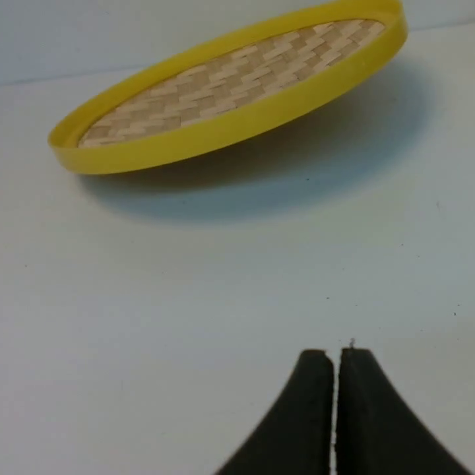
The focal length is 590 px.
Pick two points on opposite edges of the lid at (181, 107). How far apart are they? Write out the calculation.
Actual size ≈ 23.1 cm
Edge pixels: (57, 156), (404, 21)
Size in the image = √((404 - 57)² + (156 - 21)²) = 372 px
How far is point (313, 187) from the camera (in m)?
0.392
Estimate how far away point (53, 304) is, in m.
0.334
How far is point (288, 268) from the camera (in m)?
0.337
